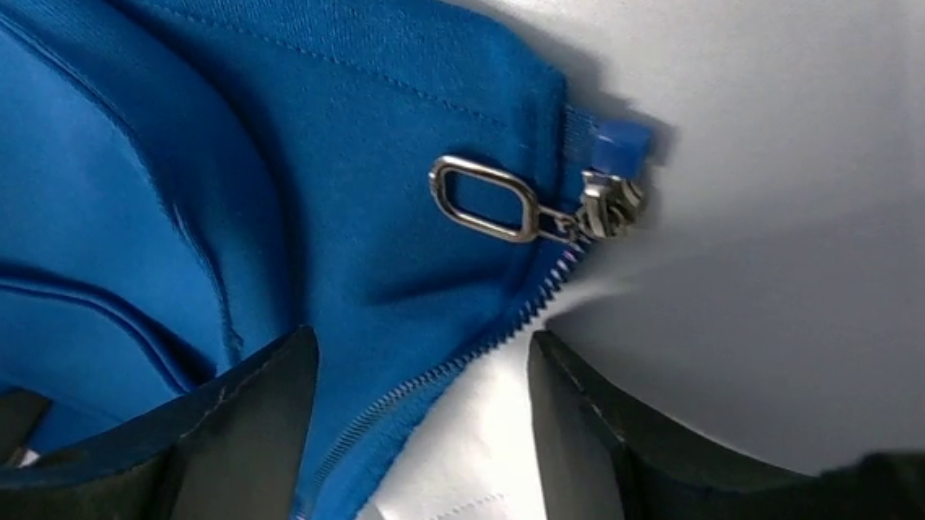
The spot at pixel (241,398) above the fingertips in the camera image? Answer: No.
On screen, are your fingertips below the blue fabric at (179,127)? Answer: Yes.
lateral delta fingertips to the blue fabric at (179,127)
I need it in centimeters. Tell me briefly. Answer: 4.9 cm to the left, roughly.
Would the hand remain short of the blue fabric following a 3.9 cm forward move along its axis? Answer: No
